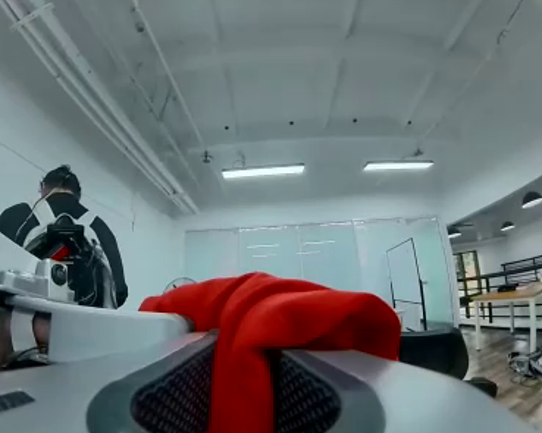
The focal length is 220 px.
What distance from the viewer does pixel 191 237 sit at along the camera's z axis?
4.204 metres

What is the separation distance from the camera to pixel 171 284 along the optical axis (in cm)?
346.8

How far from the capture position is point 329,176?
4.627 m

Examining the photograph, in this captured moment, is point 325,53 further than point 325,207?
No

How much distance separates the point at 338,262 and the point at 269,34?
12.428ft

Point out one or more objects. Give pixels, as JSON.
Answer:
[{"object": "red cloth", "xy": [228, 432]}]

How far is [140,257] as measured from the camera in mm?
2870

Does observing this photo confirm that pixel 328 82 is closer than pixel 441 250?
Yes

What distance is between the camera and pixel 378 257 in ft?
13.760

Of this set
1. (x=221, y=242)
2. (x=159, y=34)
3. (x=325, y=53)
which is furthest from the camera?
(x=221, y=242)

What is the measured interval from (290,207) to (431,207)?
318.7cm

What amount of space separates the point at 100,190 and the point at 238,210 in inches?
102.58

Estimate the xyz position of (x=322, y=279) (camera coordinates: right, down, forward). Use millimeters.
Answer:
(972, 1170, 4055)

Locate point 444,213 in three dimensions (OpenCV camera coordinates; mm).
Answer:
(3887, -75, 4425)

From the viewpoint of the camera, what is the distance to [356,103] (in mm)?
3280

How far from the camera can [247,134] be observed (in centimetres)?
370.3

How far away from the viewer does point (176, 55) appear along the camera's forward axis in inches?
87.94

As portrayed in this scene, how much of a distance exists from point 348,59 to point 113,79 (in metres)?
3.091
